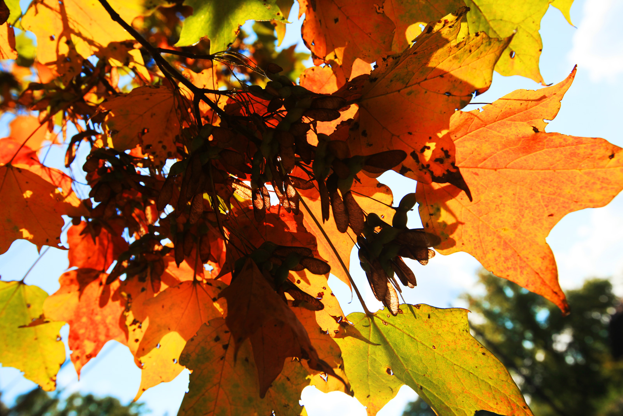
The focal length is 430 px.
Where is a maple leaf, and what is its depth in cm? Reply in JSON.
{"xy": [424, 98], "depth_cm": 19.1}
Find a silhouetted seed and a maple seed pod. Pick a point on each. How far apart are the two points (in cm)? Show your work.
Silhouetted seed: at (337, 204), depth ≈ 18.0 cm
Maple seed pod: at (322, 114), depth ≈ 18.4 cm
Gap in the image plane ≈ 3.9 cm
Depth gap = 18.4 - 18.0 = 0.4 cm
Distance = sqrt(gap in the image plane^2 + depth gap^2) = sqrt(3.9^2 + 0.4^2) = 3.9 cm
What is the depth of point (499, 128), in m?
0.21
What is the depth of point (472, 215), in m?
0.22
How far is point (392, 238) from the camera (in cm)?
18.1
